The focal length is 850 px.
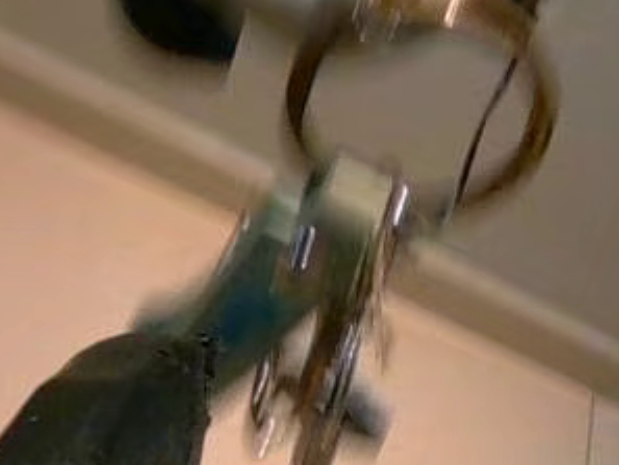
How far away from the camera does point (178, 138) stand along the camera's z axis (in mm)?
1033

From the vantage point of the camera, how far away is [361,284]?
10.1 cm

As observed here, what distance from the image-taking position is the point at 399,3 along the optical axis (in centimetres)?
9.2

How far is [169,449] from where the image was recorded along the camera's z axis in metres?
0.089

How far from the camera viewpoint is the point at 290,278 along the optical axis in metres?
0.105

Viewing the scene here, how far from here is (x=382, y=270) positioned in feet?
0.335

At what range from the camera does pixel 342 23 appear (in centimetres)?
9.3

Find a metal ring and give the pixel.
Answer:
(417, 88)
